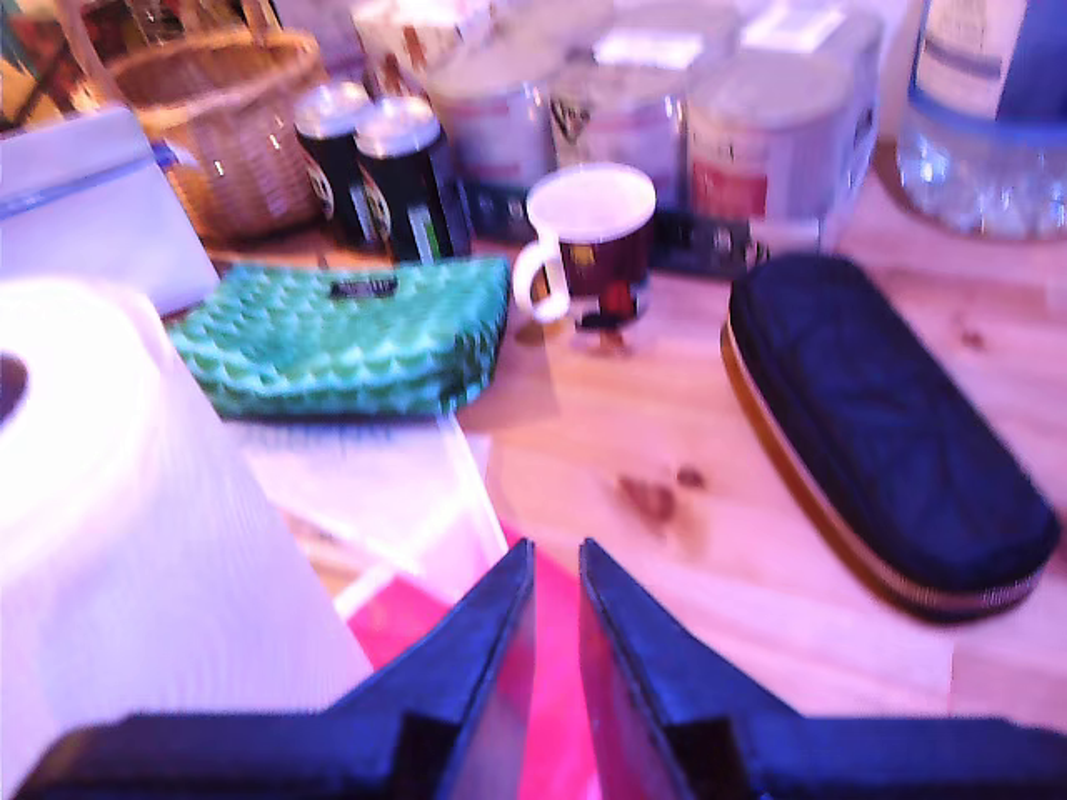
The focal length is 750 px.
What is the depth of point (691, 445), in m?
0.43
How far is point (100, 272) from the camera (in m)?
0.55
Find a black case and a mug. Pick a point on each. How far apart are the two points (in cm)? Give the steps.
Black case: pixel (921, 495), depth ~ 33.1 cm
Mug: pixel (591, 209), depth ~ 47.8 cm
Offset in the image plane ~ 21.2 cm
Depth offset = 47.8 - 33.1 = 14.7 cm
Total distance = sqrt(offset in the image plane**2 + depth offset**2) = sqrt(21.2**2 + 14.7**2) = 25.8 cm
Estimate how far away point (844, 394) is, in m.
0.38
